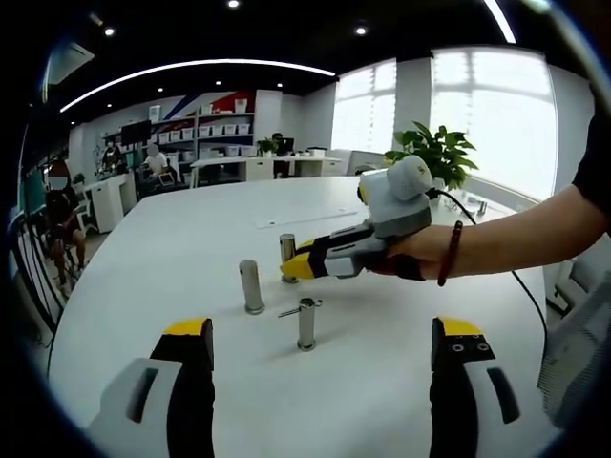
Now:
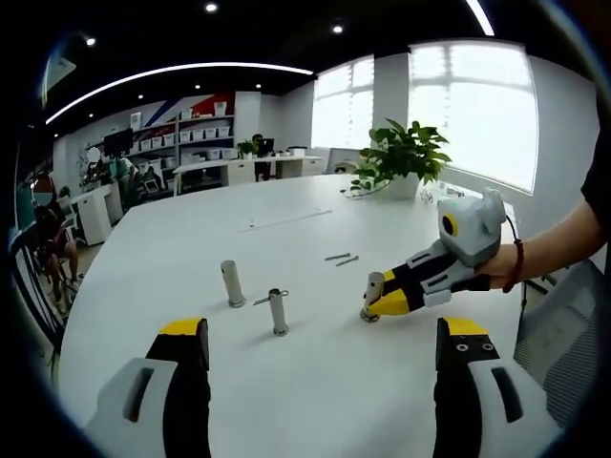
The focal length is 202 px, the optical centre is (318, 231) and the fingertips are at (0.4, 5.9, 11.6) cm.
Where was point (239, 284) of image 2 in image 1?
[259, 288]
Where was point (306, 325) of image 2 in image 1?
[336, 339]
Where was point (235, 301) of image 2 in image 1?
[253, 307]
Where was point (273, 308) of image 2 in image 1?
[301, 320]
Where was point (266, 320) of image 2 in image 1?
[291, 332]
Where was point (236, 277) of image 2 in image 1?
[256, 280]
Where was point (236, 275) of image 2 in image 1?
[256, 278]
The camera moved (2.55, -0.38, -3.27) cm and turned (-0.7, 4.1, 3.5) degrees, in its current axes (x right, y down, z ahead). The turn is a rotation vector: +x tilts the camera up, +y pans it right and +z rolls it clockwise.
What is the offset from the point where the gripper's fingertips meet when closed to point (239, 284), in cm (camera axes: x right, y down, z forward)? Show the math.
Same point in image 1: (259, 288)
Lens distortion: small
Corrected for the turn = (259, 288) rotated by (0.7, -4.1, -3.5) degrees = (247, 291)
Shift in x = 247 - 239 = 8 px, too small to triangulate
Depth ~ 24.4 cm
Right of the camera ~ -10.3 cm
Down from the camera ~ 6.9 cm
From the fingertips = (right, down, depth) - fingertips = (-10.3, 6.9, 24.4) - (0.4, 5.9, 11.6) = (-10.7, 1.0, 12.8) cm
Between the fingers? no
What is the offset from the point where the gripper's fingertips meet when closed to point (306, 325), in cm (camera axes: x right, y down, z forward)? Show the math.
Same point in image 1: (336, 339)
Lens distortion: too large to triangulate
Depth ~ 22.8 cm
Right of the camera ~ -1.4 cm
Down from the camera ~ 11.5 cm
From the fingertips = (right, down, depth) - fingertips = (-1.4, 11.5, 22.8) - (0.4, 5.9, 11.6) = (-1.8, 5.6, 11.2) cm
Between the fingers? no
